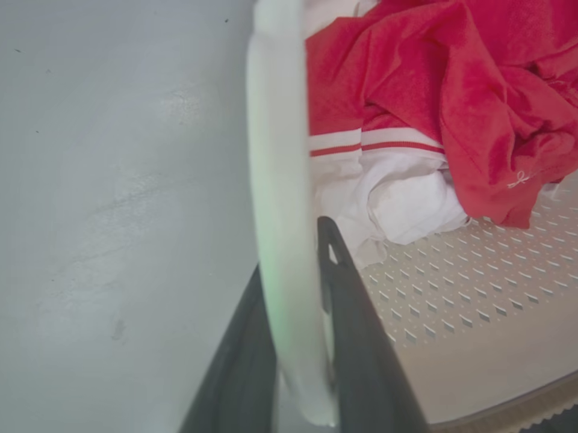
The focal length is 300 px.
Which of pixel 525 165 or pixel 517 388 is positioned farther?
pixel 525 165

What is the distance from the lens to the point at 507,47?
0.16 metres

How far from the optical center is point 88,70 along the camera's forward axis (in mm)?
191

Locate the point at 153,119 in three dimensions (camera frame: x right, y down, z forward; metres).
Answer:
(-0.092, -0.066, 0.205)

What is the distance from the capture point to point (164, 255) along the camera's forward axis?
9.43 inches

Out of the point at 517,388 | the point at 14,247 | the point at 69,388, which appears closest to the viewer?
the point at 517,388

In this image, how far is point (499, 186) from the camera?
0.563 ft

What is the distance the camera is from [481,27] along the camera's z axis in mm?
156

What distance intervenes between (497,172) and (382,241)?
94 millimetres

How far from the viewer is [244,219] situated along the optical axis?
23.6cm

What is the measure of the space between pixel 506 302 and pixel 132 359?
12.31 inches

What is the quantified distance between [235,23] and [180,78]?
0.05 meters

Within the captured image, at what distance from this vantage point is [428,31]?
0.511 ft

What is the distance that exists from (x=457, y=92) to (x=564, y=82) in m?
0.10

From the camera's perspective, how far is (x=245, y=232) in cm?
24.0

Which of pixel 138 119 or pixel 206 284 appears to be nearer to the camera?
pixel 138 119

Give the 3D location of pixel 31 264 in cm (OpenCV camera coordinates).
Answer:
(-19.3, 3.6, 23.0)

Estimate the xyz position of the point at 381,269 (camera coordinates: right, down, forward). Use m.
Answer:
(0.072, 0.041, 0.228)

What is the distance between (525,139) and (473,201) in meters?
0.06

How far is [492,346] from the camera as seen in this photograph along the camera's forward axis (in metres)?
0.17

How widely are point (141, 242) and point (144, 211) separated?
25mm

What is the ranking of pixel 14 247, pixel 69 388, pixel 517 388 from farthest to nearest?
pixel 69 388 > pixel 14 247 > pixel 517 388

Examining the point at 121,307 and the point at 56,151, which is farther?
the point at 121,307
